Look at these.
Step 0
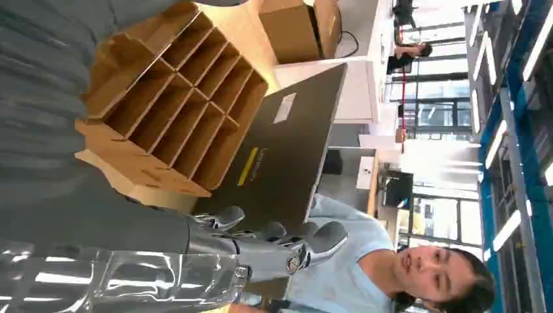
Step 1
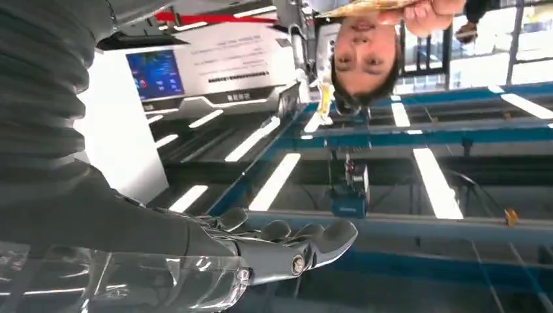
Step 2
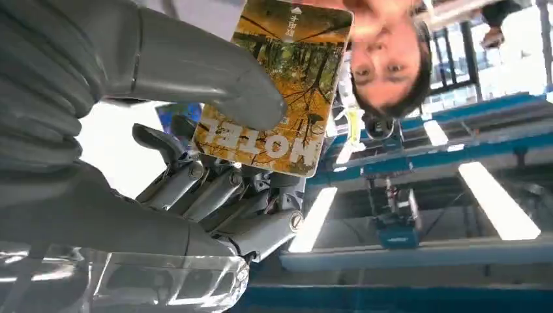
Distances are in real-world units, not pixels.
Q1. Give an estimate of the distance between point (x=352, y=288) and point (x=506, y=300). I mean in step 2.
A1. approx. 35.5 inches

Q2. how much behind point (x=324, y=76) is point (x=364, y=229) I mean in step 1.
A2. approx. 14.0 inches

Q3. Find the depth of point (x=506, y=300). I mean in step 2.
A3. approx. 62.5 inches

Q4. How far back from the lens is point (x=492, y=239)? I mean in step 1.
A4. approx. 72.4 inches

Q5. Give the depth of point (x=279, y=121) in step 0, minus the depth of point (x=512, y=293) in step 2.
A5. -43.8 inches

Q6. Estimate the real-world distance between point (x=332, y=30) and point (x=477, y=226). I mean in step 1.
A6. approx. 62.9 inches

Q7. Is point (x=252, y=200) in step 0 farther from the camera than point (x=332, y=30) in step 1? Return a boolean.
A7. false

